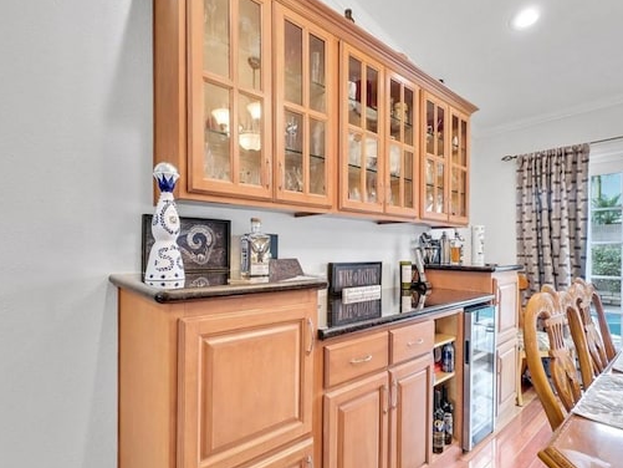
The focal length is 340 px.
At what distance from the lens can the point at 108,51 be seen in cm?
123

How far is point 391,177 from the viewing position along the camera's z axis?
1.98m

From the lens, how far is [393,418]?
4.99 feet

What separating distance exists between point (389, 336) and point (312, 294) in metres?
0.57

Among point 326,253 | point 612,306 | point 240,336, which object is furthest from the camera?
point 612,306

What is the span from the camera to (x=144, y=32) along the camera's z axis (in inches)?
51.4

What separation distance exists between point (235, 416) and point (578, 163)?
3.63m

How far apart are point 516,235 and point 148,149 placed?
11.6ft

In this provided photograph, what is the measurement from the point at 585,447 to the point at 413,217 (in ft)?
4.96

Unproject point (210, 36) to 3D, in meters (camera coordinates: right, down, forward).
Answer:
(-0.36, -0.70, 1.22)

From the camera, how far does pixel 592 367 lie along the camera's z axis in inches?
51.5

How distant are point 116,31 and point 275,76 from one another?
0.59 m

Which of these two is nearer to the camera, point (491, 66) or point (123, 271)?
point (123, 271)

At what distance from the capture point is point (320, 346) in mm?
1253

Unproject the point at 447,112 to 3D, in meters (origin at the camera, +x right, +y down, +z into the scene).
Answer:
(0.95, -0.85, 2.39)

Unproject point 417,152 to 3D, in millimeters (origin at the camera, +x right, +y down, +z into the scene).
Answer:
(667, -512, 2142)

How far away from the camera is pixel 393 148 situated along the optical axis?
6.54 ft

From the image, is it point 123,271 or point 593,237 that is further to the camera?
point 593,237

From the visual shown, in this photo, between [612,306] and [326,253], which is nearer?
[326,253]

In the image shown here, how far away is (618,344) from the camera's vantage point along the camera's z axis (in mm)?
2995

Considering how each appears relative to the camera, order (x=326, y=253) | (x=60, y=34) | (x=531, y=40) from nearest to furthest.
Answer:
(x=60, y=34) < (x=326, y=253) < (x=531, y=40)

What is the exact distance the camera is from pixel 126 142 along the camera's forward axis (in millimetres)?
1257

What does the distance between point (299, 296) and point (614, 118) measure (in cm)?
356
